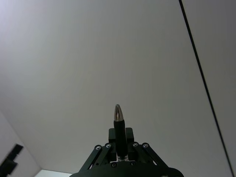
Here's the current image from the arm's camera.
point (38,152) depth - 30.6 inches
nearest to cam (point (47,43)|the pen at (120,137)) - the pen at (120,137)
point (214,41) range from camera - 10.9 inches
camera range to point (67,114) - 21.4 inches
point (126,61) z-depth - 14.4 inches
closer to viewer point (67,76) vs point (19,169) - point (67,76)
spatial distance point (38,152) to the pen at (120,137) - 32.4 inches
